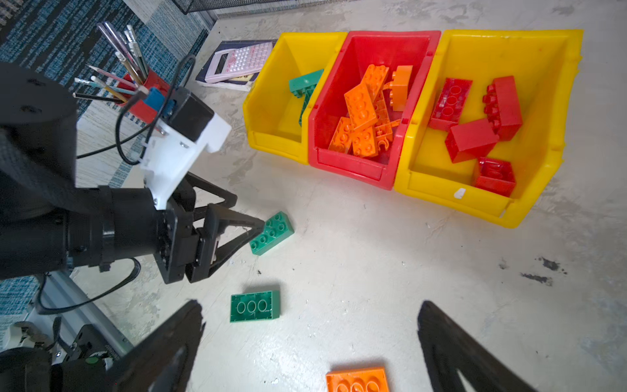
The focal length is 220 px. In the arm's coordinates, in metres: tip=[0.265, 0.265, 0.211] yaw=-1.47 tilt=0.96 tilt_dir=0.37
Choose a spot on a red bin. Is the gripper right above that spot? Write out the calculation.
Red bin: at (353, 166)
Where the gripper would land: (365, 309)
Gap right in the picture ≈ 0.008 m, after correcting for the viewing angle (in raw pixels, the point is left of the landing spot)
Gap up in the picture ≈ 0.156 m
Picture right, in the arm's axes = (cos(yaw), sin(yaw)) = (cos(-1.47), sin(-1.47)) = (0.101, -0.995)
Picture up, in the arm's axes = (-sin(yaw), cos(yaw)) = (0.995, 0.101)
Move = gap right · picture right + gap up · picture up = 0.008 · (0.101, -0.995) + 0.156 · (0.995, 0.101) = (0.156, 0.008) m
Goal = tip + move = (0.265, 0.265) + (0.156, 0.008) = (0.421, 0.273) m
Length of the move = √(0.156² + 0.008²) = 0.156 m
Lined up (within 0.02 m)? 0.156 ≥ 0.02, so no
